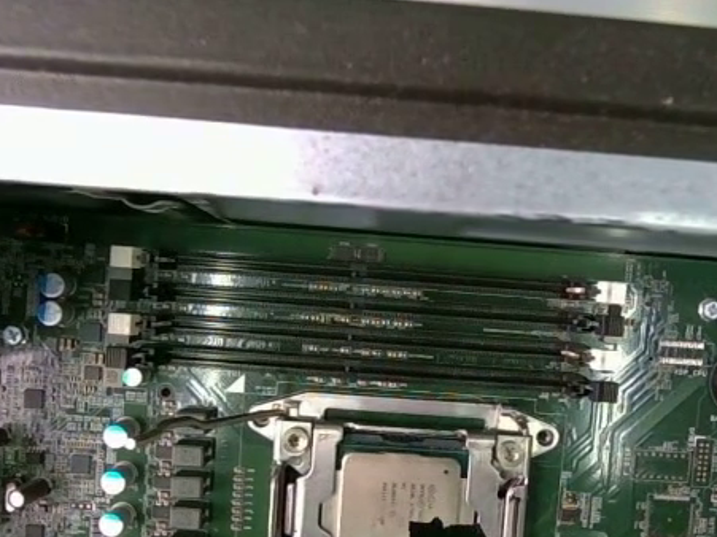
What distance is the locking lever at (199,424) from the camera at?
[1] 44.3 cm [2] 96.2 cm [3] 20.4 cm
[3] 20.4 cm
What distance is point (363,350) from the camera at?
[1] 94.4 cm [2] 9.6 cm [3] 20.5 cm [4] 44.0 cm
[3] 20.5 cm
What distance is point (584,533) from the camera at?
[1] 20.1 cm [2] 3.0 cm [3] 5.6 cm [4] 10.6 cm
[1] 20.1 cm
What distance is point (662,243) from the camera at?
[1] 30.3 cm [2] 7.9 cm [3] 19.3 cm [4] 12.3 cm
[3] 19.3 cm
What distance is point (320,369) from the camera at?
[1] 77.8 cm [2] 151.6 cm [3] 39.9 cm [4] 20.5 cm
[4] 20.5 cm
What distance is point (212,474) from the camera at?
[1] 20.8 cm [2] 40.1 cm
[1] 20.8 cm
